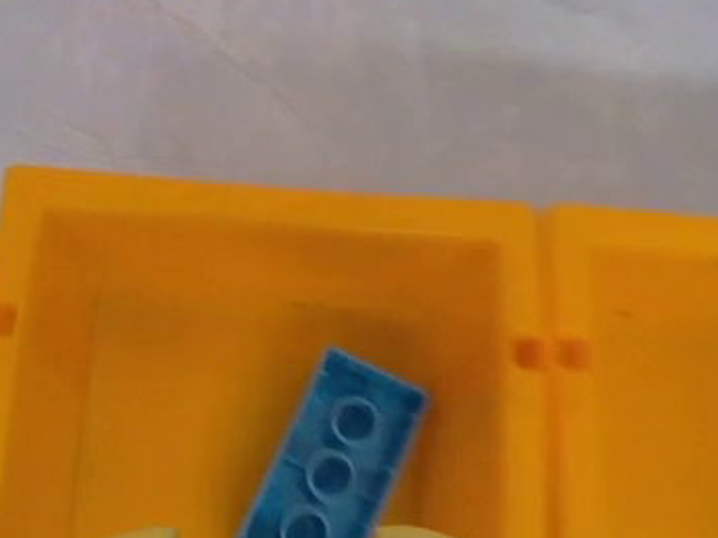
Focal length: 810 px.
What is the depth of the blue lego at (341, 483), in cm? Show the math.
Real size ≈ 3.0 cm
Edge pixels: (279, 454), (383, 503)
Size in pixels = sqrt((383 - 279)^2 + (503 - 454)^2) = 115 px
Distance = focal length * real size / size in pixels = 810 * 3.0 / 115 = 21.1 cm
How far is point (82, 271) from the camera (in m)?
0.214
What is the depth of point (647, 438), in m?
0.242
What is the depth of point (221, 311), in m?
0.239
